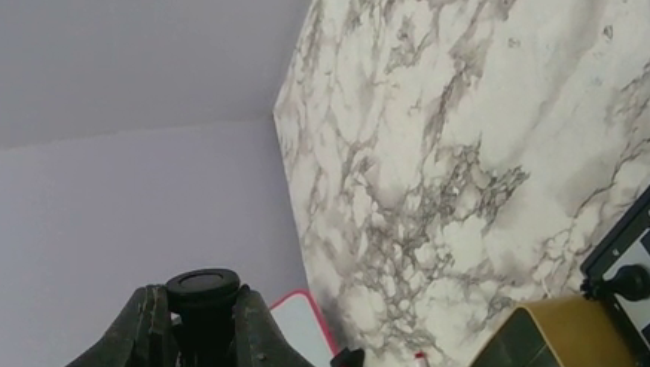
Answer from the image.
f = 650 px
From this vantage point, how far off is the point at (622, 262), in millimeters? Just the number. 338
Find the distance between the point at (647, 299) and the camera. Measure in millimeters. Just the number. 326
Judging by depth only, is the point at (583, 360) nearer to the viewer than the point at (302, 184)? yes
Please tell me the depth of the point at (631, 300) as seen from the camera. Measure in millimeters. Just the number. 328
The point at (162, 165) closer than 490 mm to the lens? no
From this vantage point, how far off is the point at (208, 52), in millimeters? Just the number. 851
